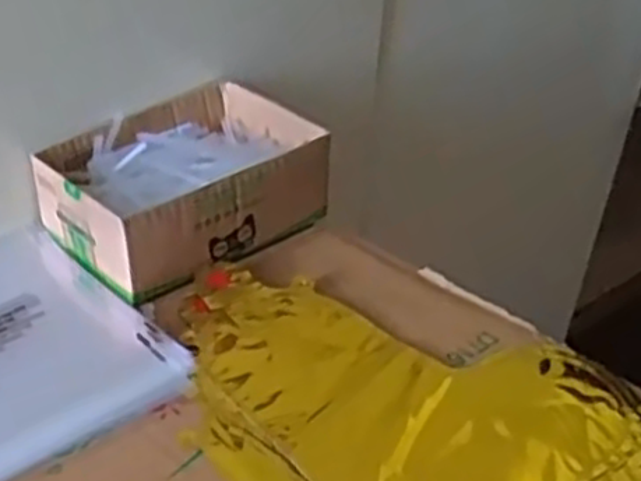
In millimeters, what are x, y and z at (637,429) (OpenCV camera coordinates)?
(177, 111, 566)

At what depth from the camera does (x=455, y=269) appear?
1.620m

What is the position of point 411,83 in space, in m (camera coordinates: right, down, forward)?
(0.136, -0.250, 1.620)

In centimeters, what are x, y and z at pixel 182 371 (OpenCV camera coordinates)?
(-8.7, 8.2, 57.2)

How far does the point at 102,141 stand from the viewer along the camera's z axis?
699 mm

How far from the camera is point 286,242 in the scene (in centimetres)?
70.6

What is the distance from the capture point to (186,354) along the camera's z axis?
0.584 m

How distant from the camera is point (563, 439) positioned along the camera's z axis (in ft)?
1.798

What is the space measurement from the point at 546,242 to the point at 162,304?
97.7 centimetres

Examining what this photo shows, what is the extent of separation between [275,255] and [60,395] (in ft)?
0.692

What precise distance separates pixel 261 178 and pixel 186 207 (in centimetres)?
6.5

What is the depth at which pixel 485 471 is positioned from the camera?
1.716 ft

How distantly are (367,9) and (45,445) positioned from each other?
49.9cm

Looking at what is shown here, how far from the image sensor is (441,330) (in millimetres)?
627

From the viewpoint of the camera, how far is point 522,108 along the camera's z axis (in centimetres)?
147.5

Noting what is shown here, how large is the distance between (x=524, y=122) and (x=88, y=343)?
1015mm

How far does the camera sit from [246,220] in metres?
0.675
